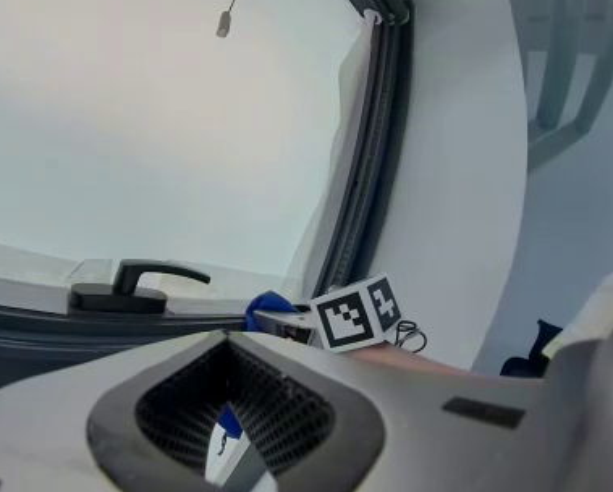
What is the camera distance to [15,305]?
0.126m

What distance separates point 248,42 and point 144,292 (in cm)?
38.0

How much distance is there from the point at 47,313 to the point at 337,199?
0.508 meters

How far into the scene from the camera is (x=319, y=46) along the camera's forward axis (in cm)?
39.1

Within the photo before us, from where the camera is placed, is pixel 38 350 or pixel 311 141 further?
pixel 311 141

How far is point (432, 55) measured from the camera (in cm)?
48.5

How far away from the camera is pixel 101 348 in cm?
18.4

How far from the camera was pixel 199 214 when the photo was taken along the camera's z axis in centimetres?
30.7

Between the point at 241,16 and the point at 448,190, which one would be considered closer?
the point at 241,16

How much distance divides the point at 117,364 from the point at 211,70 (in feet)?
1.099

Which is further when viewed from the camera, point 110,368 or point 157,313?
point 157,313

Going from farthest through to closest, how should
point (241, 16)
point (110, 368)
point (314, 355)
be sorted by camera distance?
1. point (241, 16)
2. point (314, 355)
3. point (110, 368)

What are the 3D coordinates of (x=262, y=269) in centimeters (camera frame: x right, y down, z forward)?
(-7.7, 4.3, 44.1)

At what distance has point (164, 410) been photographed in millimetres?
64

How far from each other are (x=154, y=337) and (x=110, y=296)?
0.234 ft

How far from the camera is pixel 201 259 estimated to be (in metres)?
0.332

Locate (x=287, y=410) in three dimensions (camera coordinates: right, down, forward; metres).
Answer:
(-0.004, 0.056, 0.079)

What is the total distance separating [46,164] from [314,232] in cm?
46.3

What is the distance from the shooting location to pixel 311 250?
527 mm

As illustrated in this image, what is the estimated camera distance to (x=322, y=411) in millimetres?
69

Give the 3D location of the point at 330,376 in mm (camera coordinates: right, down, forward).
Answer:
(10, 43, 80)

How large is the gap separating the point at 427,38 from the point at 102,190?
30.04 inches

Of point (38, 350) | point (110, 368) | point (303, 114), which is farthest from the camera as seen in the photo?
point (303, 114)
